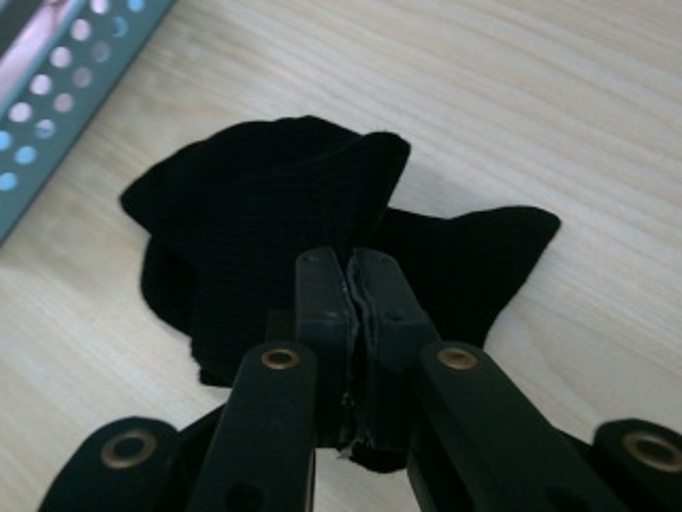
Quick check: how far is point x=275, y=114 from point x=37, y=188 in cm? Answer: about 12.5 cm
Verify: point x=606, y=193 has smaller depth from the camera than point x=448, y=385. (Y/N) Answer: N
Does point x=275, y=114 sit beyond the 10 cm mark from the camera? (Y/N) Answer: Y
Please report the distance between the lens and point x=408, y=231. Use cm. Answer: about 19.4 cm
